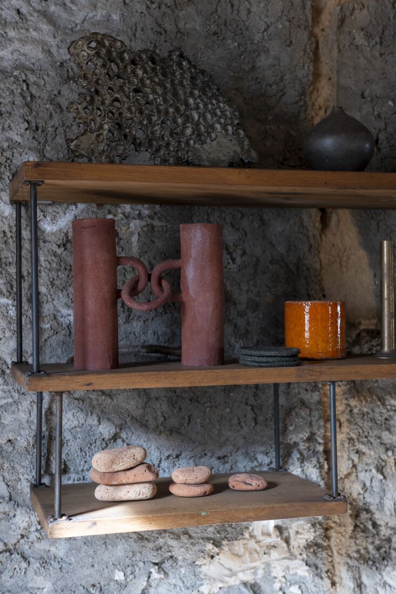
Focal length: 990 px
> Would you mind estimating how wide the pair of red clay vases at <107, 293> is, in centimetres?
roughly 27.9 centimetres
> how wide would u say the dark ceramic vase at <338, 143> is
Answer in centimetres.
roughly 13.9 centimetres
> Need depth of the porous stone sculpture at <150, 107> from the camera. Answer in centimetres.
roughly 189.2 centimetres
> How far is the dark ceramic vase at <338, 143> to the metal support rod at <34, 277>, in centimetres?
roughly 64.5 centimetres
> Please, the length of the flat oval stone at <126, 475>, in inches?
roughly 4.9 inches
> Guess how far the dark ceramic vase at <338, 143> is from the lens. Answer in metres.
roughly 1.936 metres
